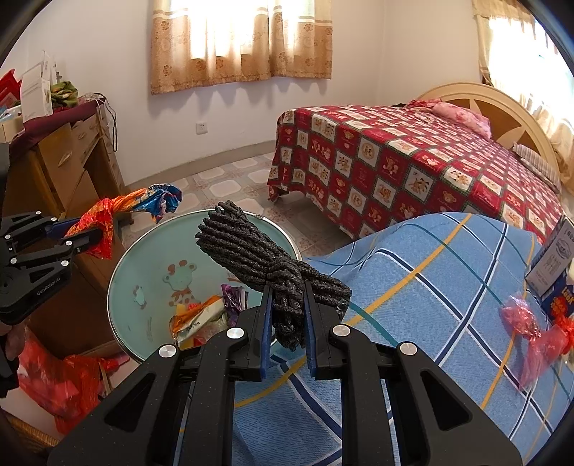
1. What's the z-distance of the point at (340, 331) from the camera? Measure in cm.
7.4
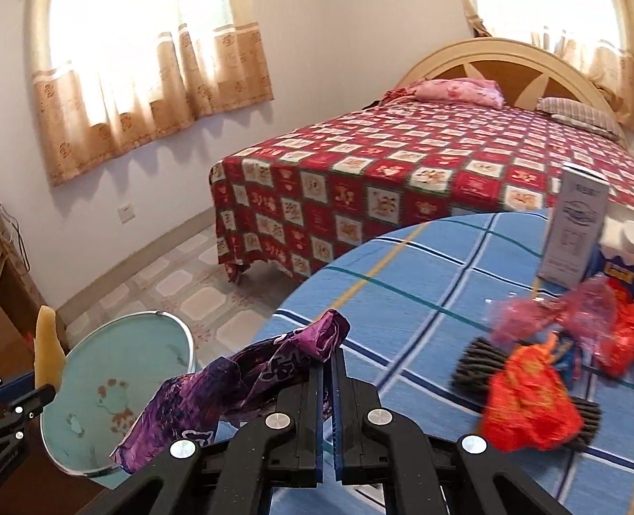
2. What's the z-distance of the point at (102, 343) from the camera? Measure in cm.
31.4
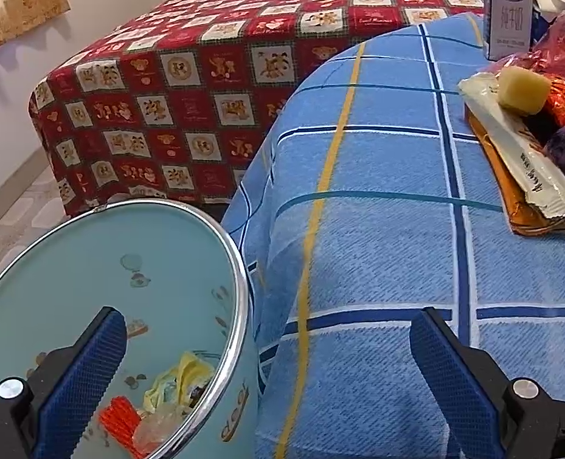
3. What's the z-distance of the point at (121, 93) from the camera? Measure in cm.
77.0
